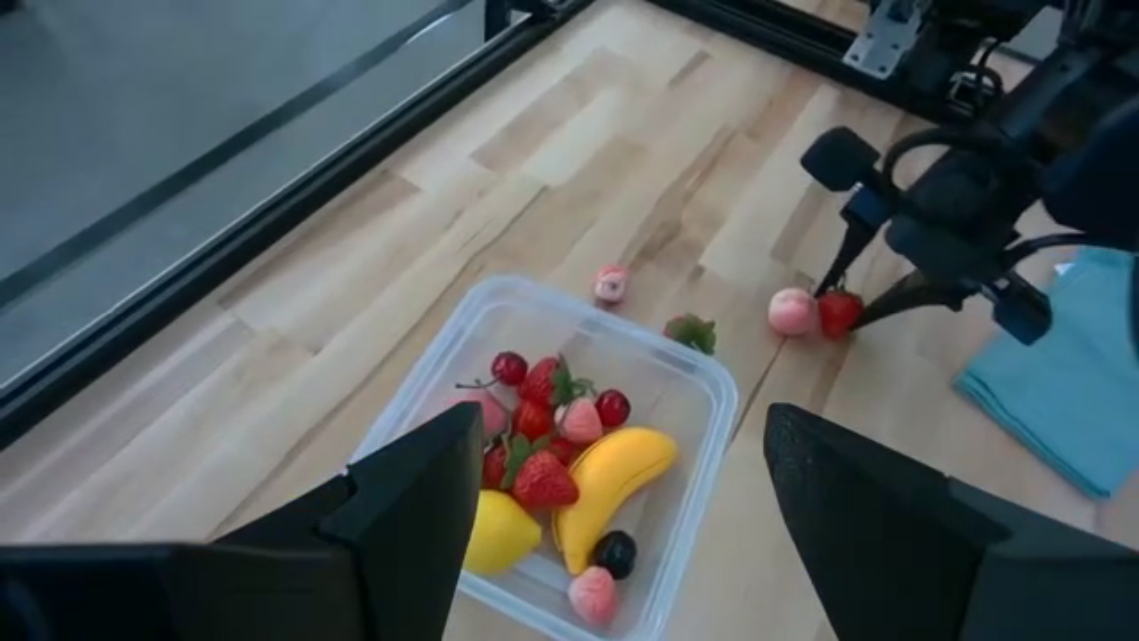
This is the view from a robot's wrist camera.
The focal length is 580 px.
Input: narrower than 2 centimeters, the red strawberry @ (x=543, y=488)?
[1] Yes
[2] No
Output: 2
